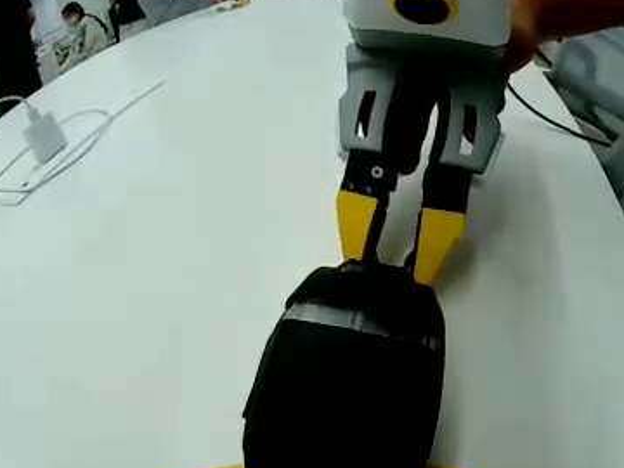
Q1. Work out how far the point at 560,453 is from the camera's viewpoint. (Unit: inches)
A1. roughly 4.5 inches

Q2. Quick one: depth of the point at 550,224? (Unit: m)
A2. roughly 0.225 metres

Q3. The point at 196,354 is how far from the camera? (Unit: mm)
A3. roughly 171 millimetres

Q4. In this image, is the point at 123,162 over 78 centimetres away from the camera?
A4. no

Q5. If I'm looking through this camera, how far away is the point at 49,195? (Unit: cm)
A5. roughly 31.0 centimetres

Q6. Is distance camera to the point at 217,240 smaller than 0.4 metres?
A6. yes

